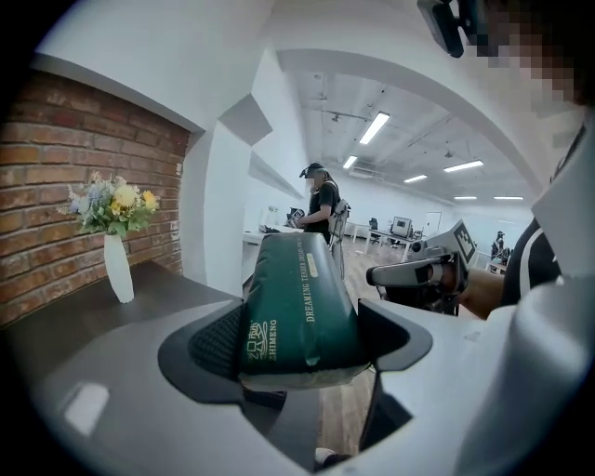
Q: How far from the camera would you say pixel column 207, row 322 is? Reply in plain English.
A: 65 mm from the camera.
Q: How far from the camera would you say the packet @ column 297, row 306 is? Reply in plain English.
A: 97 mm from the camera.
Q: How far from the camera would you say pixel column 375, row 140 is? Reply in plain English.
A: 2926 mm from the camera.
